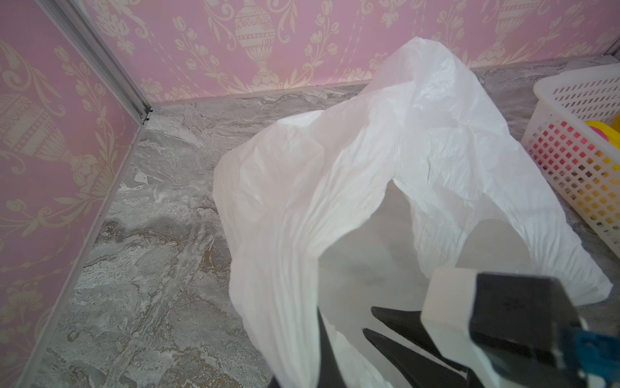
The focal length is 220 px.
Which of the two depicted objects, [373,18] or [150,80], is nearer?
[373,18]

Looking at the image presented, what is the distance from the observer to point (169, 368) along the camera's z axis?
0.255 m

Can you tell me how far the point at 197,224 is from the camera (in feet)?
1.155

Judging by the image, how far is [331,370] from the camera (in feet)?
0.207

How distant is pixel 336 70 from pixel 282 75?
5.24 inches

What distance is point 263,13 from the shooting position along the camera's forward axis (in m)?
0.431

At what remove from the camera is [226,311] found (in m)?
0.283

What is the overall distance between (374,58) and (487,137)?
0.384 meters

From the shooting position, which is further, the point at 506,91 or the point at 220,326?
the point at 506,91

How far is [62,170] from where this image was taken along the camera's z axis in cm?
37.5

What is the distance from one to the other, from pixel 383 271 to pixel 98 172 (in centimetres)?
56.2

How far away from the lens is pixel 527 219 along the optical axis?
19.2cm

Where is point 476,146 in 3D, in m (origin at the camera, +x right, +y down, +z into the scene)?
(0.165, -0.040, 0.213)

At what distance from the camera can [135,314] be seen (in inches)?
11.34

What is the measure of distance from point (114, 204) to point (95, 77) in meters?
0.271

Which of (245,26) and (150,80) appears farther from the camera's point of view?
(150,80)

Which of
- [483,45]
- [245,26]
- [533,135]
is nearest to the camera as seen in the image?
[533,135]

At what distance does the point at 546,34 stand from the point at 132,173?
94.7cm

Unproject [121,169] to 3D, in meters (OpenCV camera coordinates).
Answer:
(-0.405, -0.043, 0.474)

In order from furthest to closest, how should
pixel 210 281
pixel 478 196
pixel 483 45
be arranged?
pixel 483 45 > pixel 210 281 > pixel 478 196

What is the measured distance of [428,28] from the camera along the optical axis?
0.475 m

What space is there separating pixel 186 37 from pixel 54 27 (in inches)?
8.23

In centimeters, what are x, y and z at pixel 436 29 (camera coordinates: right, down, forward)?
(28.2, -32.9, 47.7)
